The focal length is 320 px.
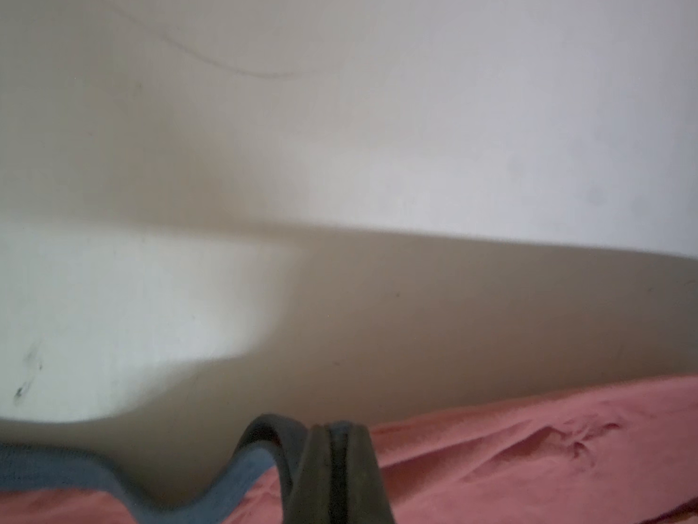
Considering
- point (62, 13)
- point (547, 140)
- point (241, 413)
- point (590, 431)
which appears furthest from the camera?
point (590, 431)

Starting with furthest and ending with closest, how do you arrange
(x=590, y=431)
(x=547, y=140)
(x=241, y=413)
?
(x=590, y=431) > (x=547, y=140) > (x=241, y=413)

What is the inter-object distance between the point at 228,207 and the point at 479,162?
127mm

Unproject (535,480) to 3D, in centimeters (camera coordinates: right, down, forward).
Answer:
(12.8, 14.1, 22.2)

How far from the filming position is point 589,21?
17.6 cm

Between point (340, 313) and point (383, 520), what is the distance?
0.326 feet

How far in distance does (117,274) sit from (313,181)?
0.09m

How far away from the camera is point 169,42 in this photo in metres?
0.11

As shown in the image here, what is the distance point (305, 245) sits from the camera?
0.14m

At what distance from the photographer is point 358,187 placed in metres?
0.15

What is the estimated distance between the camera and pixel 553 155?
183mm

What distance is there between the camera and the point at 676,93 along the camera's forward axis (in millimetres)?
208

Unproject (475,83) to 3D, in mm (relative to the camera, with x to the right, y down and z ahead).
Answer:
(62, -82, 159)

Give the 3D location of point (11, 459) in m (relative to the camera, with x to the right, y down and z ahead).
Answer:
(-0.130, 0.071, 0.116)

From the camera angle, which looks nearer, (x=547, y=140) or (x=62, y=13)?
(x=62, y=13)

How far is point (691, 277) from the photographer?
0.25 meters

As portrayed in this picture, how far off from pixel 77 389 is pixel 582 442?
30.6 cm

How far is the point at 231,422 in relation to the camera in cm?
15.0

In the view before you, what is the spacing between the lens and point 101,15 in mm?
107

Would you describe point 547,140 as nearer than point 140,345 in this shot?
No

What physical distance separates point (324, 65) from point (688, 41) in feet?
0.77

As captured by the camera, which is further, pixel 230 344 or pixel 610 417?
pixel 610 417
